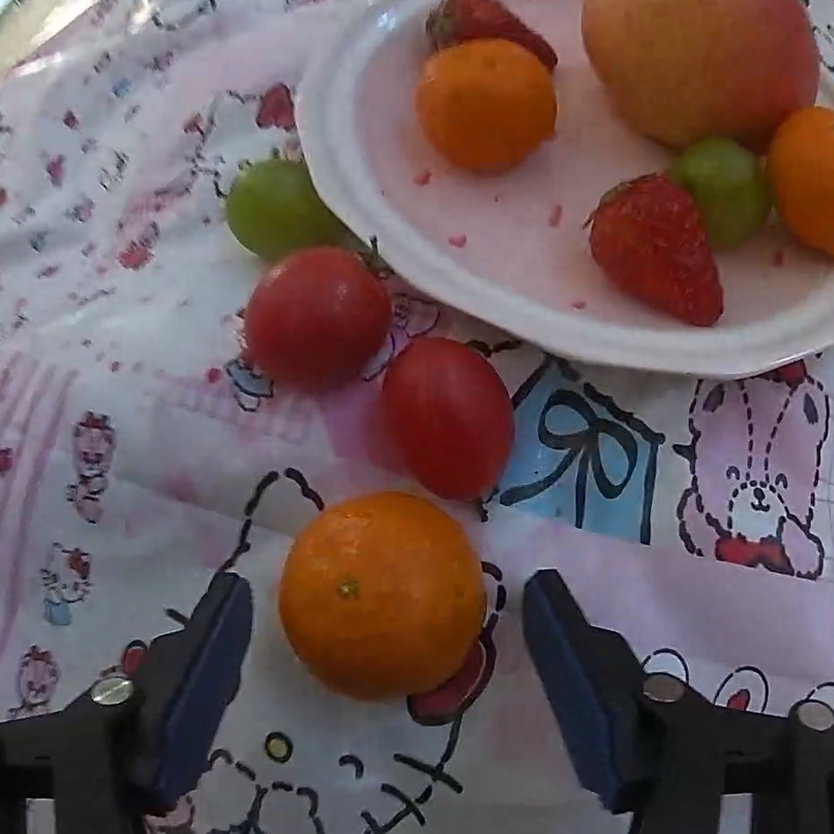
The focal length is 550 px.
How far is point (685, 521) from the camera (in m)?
0.12
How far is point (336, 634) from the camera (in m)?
0.10
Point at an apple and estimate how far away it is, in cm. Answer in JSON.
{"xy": [699, 39], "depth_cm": 10.0}
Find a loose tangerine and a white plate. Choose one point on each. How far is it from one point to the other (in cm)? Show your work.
Loose tangerine: at (382, 595), depth: about 10.0 cm
White plate: at (372, 223), depth: about 13.0 cm
Offset across the image: about 8.3 cm
Depth offset = 13.0 - 10.0 = 3.0 cm
Straight-line distance = sqrt(offset across the image^2 + depth offset^2) = sqrt(8.3^2 + 3.0^2) = 8.8 cm
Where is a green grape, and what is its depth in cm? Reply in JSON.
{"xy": [275, 204], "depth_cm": 14.1}
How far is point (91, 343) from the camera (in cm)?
14.4
